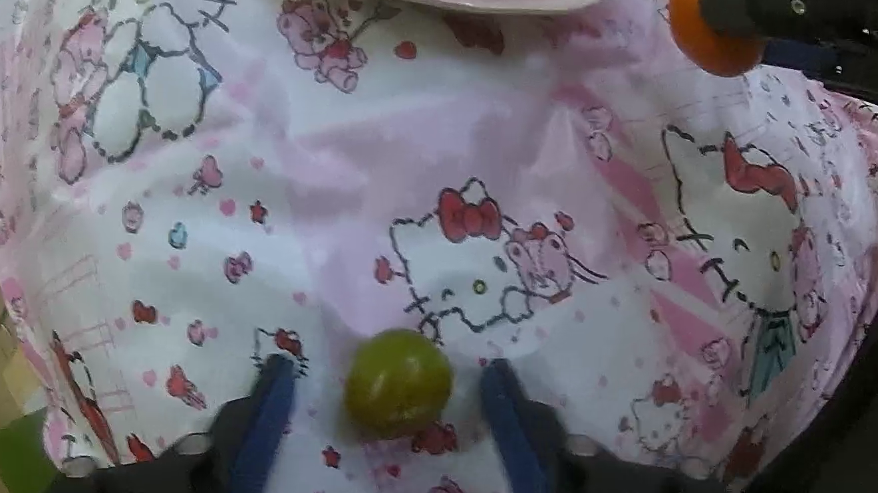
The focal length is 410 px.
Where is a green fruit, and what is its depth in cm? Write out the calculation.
Pixel: (400, 379)
Endpoints: (371, 428), (424, 337)
Apparent span = sqrt((424 - 371)^2 + (428 - 337)^2) = 105 px
True span ≈ 3.0 cm
Depth = focal length * true span / apparent span = 410 * 3.0 / 105 = 11.7 cm
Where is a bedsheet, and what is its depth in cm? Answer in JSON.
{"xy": [230, 160], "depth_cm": 12.8}
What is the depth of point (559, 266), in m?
0.139
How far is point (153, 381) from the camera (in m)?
0.112
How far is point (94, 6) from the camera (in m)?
0.124
